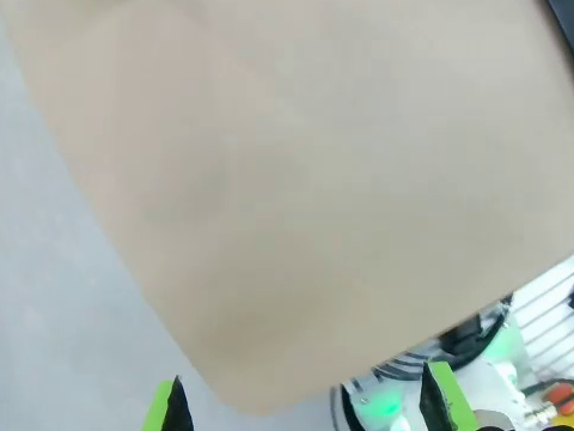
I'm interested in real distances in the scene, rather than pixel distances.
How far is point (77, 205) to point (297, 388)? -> 0.909 m
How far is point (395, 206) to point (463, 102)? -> 0.101 m
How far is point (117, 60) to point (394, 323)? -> 0.307 m
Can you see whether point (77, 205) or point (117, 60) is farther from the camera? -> point (77, 205)
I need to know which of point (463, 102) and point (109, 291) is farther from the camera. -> point (109, 291)
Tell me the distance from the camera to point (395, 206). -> 0.331 m
